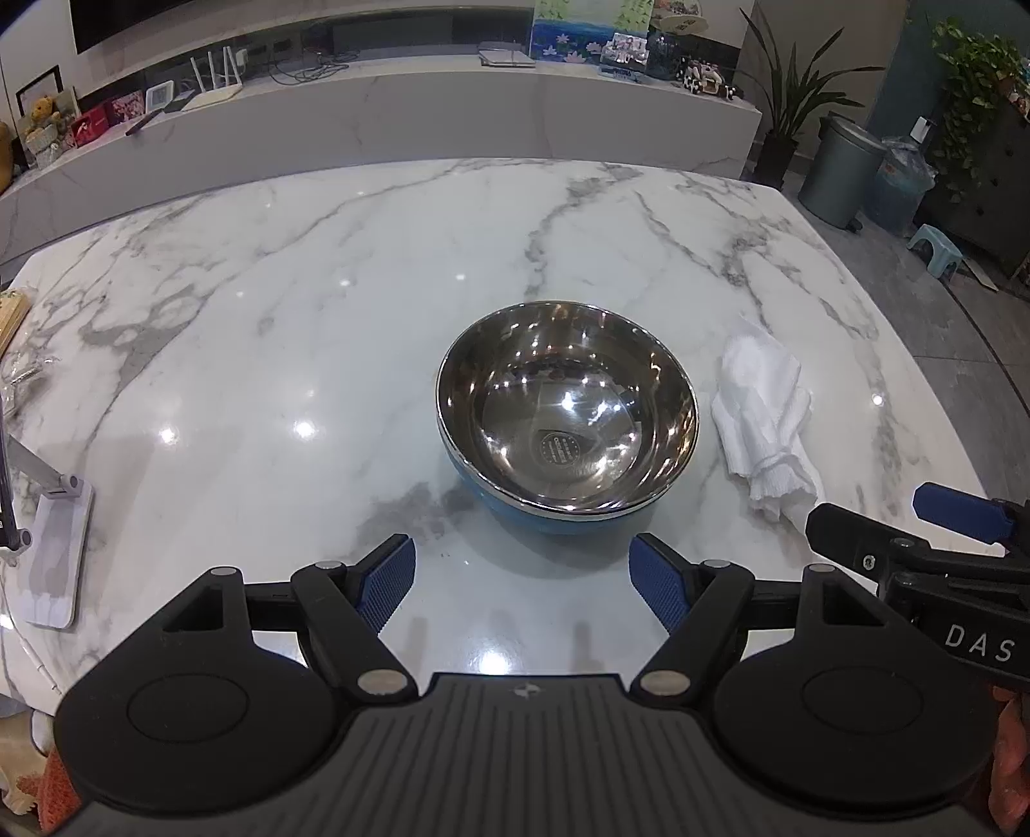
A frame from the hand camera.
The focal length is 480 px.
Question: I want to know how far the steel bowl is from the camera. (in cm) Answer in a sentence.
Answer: The estimated depth of the steel bowl from the camera is 26.2 cm.

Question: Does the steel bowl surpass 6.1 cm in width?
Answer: yes

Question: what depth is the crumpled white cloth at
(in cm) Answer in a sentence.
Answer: The crumpled white cloth sits 28.5 cm from the camera.

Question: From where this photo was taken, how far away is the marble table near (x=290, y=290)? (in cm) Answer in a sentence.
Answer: The camera sees the marble table at a depth of 34.9 cm.

